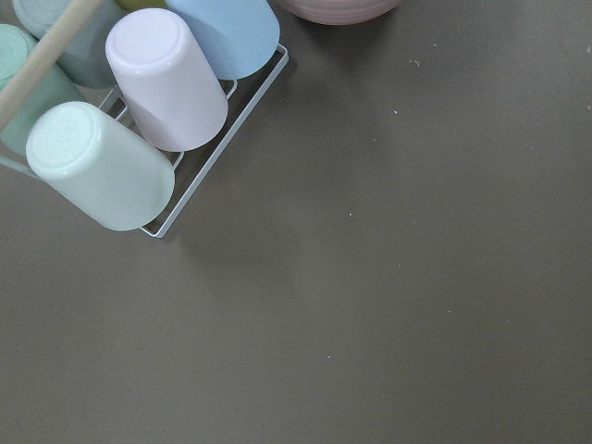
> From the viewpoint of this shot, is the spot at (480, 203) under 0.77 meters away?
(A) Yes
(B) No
(A) Yes
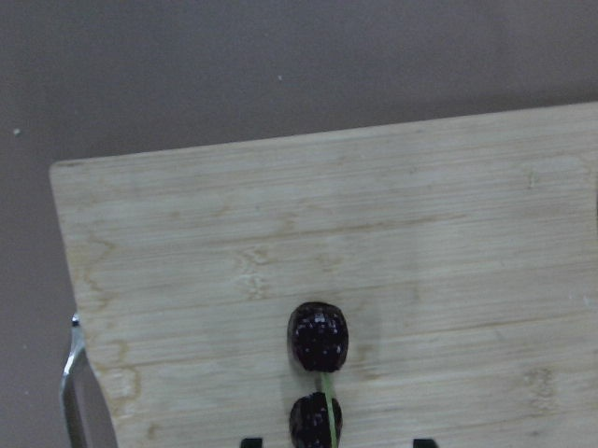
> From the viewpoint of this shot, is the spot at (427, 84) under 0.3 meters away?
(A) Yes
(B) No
(A) Yes
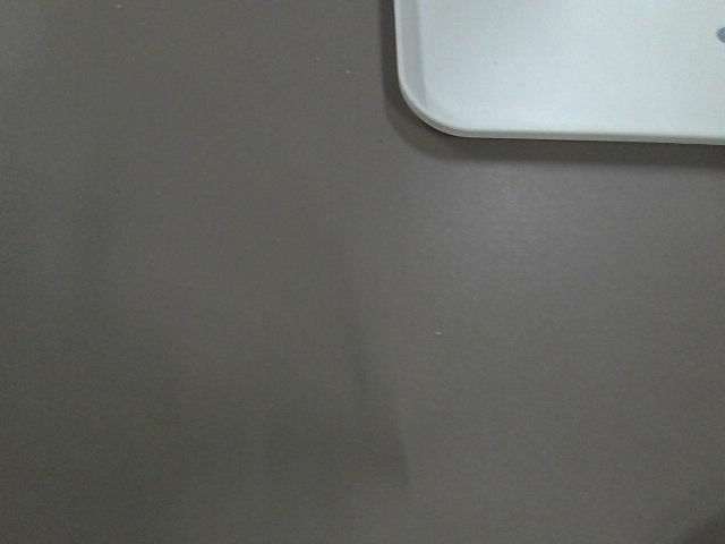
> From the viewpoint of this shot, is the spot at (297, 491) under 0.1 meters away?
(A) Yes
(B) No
(B) No
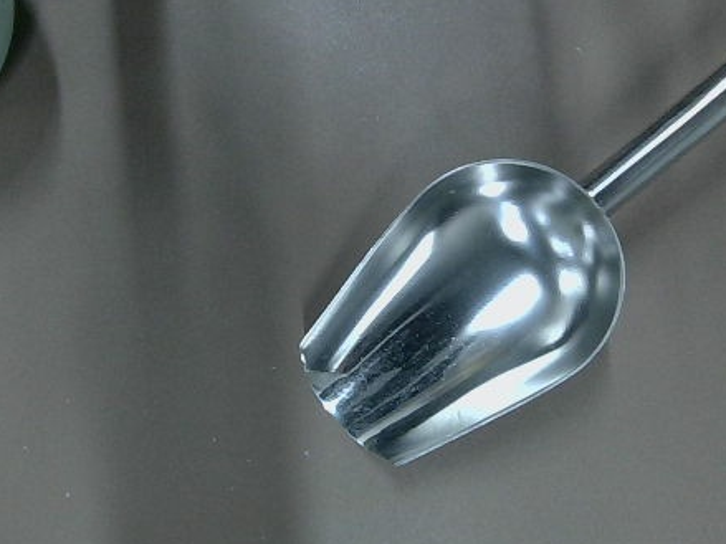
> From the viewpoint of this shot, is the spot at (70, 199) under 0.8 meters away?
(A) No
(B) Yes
(B) Yes
